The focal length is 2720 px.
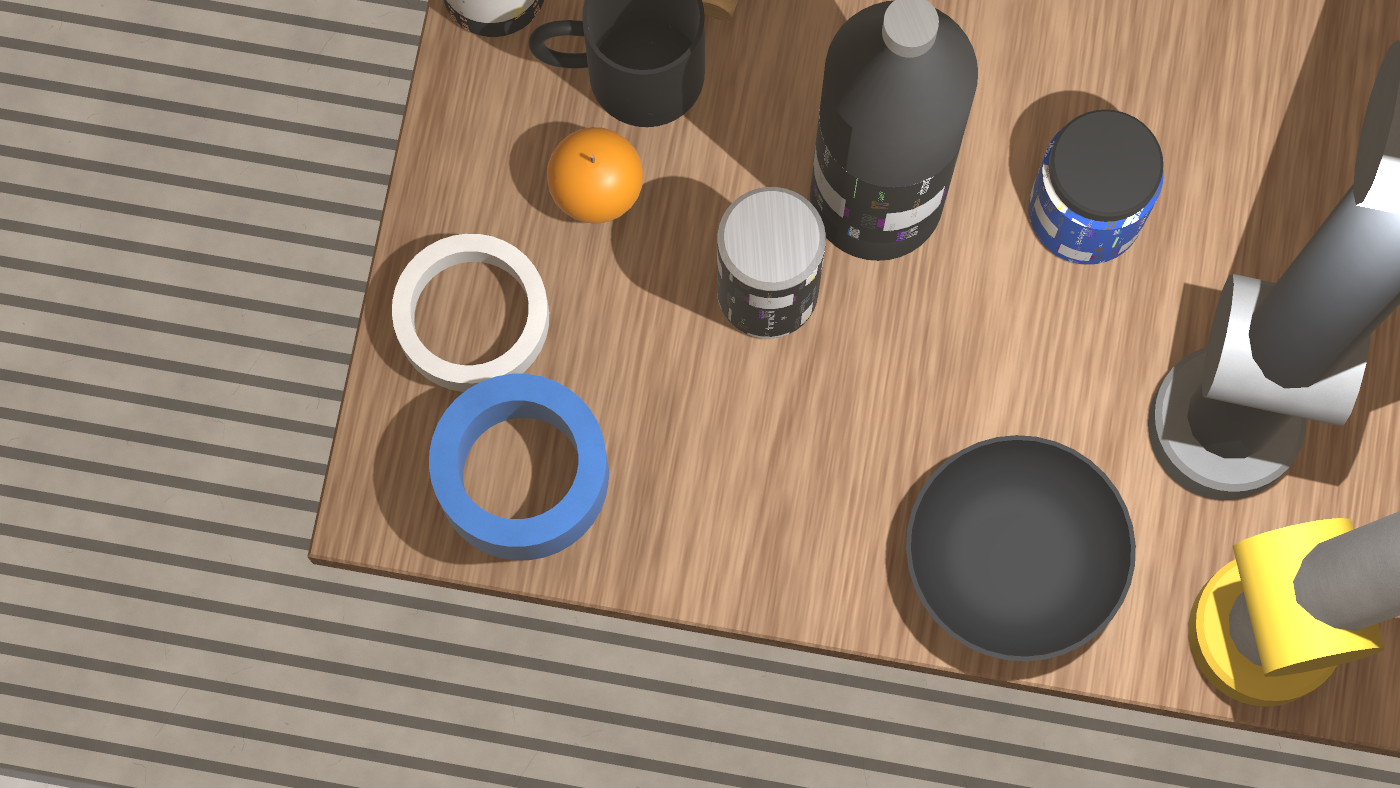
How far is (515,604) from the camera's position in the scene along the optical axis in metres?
2.358

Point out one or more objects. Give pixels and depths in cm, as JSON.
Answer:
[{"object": "bowl", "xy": [1021, 548], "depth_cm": 172.4}]

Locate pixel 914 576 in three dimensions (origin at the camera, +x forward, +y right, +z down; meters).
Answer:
(1.686, 0.133, 0.113)

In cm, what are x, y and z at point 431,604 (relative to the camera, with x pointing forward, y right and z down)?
(235.8, -23.3, 18.3)

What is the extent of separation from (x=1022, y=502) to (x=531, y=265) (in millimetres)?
349

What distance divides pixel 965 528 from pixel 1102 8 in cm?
36.7

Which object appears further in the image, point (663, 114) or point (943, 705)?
point (943, 705)

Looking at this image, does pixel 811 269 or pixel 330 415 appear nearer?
pixel 811 269

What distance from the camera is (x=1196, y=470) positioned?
1704mm

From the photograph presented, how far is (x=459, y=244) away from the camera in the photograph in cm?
175.2

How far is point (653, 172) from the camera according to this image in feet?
5.866

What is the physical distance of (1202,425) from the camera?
1679 mm

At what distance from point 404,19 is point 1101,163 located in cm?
97.9

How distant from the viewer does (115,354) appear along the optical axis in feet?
7.914

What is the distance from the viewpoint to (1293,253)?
177.4 centimetres

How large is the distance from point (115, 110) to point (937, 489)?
106.4 cm

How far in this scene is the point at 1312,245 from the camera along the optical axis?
135.9 cm

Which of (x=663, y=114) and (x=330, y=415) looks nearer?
(x=663, y=114)
